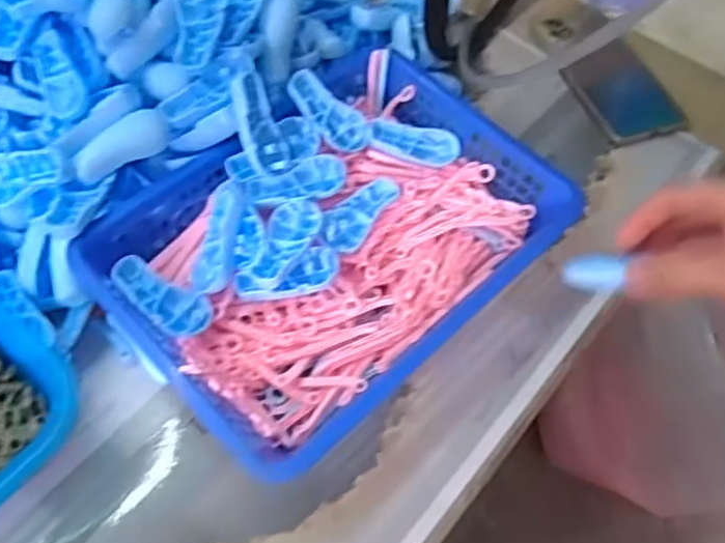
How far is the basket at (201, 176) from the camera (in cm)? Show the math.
Edge pixels: (168, 384), (471, 103)
Real size ≈ 29.3 cm
Apparent size = √((471 − 168)² + (384 − 103)²) = 413 px
Focal length ≈ 640 px
Depth = focal length × real size ÷ apparent size = 640 × 29.3 ÷ 413 = 45.4 cm
